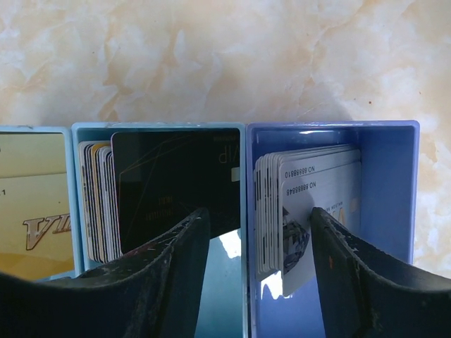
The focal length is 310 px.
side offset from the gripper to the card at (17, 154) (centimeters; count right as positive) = -11.8
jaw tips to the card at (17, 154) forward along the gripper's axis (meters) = 0.021
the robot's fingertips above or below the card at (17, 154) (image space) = below
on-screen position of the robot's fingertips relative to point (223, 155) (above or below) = below
